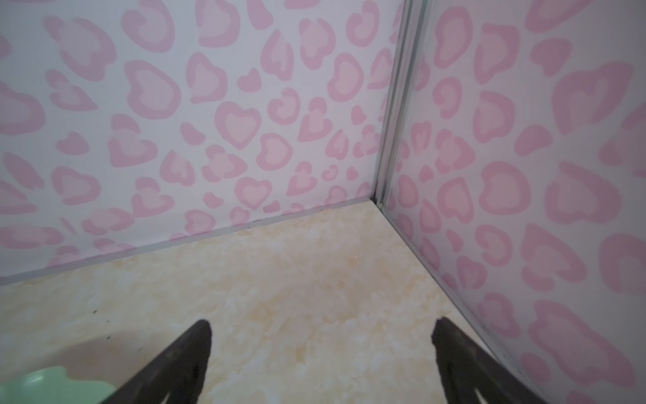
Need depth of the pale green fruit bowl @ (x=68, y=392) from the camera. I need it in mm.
213 mm.
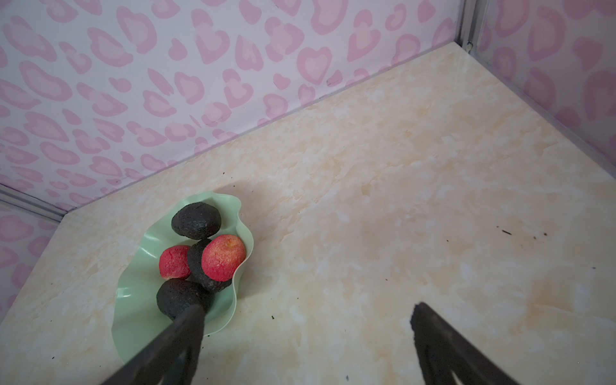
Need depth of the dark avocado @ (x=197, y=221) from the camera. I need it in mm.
307 mm.
